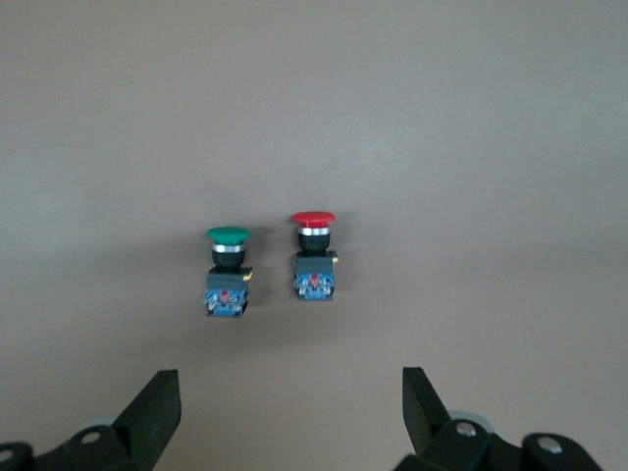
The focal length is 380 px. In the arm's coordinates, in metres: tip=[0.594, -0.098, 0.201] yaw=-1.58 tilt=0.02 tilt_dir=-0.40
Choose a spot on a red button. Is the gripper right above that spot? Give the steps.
Red button: at (314, 252)
Where the gripper would land: (301, 282)
Error right in the picture ≈ 0.013 m
Error up in the picture ≈ 0.027 m
Picture right, in the arm's axes = (cos(yaw), sin(yaw)) = (cos(-1.58), sin(-1.58)) = (-0.009, -1.000)
Picture up, in the arm's axes = (-sin(yaw), cos(yaw)) = (1.000, -0.009)
Move = error right * picture right + error up * picture up = 0.013 * (-0.009, -1.000) + 0.027 * (1.000, -0.009) = (0.027, -0.013) m
New position = tip + move = (0.594, -0.098) + (0.027, -0.013) = (0.621, -0.111) m
Length of the move = sqrt(0.027^2 + (-0.013)^2) = 0.030 m
Lined up (within 0.02 m)? 0.030 >= 0.02, so no
